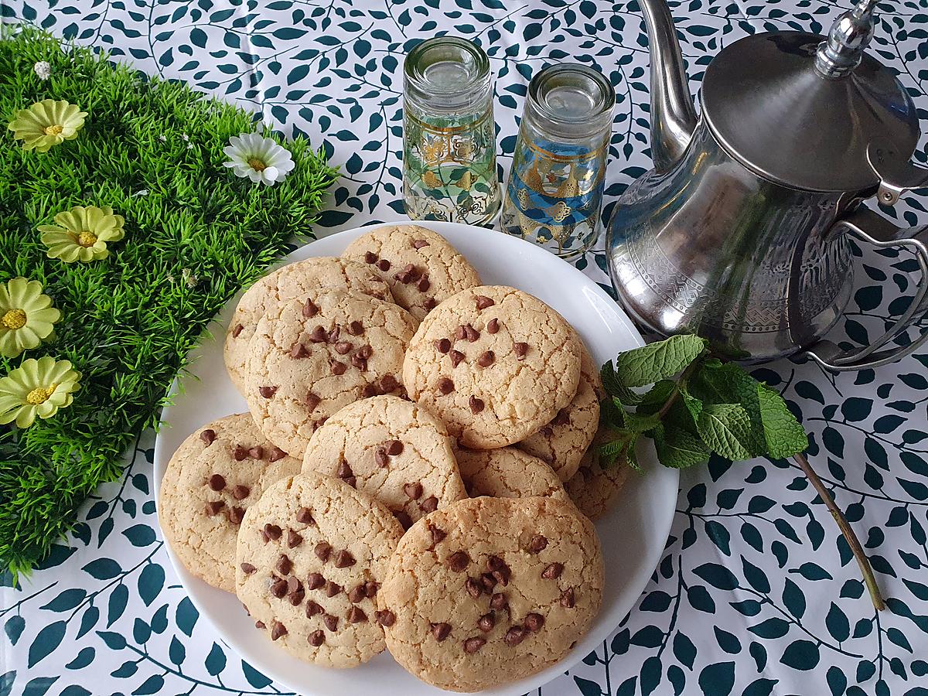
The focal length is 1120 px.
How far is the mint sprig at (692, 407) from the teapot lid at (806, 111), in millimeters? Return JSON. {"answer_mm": 143}
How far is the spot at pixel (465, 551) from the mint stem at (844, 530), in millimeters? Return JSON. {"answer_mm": 199}
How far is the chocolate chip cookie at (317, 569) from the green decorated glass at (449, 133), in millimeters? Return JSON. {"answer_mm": 243}
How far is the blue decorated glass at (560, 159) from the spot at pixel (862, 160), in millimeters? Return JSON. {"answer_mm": 160}
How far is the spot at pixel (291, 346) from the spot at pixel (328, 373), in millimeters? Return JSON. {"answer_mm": 22}
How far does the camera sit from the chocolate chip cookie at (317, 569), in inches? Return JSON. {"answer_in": 19.2}
